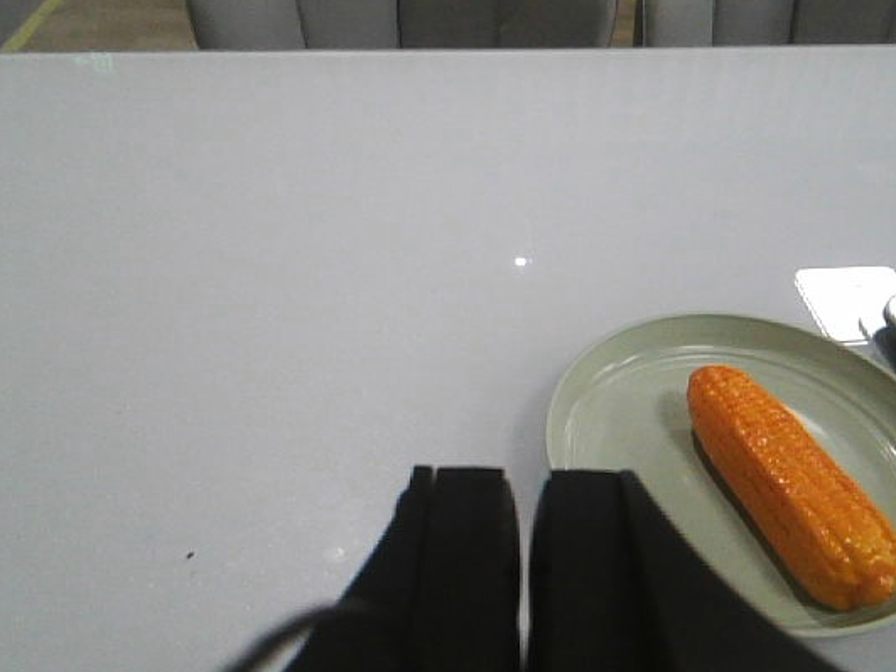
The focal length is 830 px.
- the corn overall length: 132 mm
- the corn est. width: 44 mm
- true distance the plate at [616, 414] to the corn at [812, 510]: 117 mm
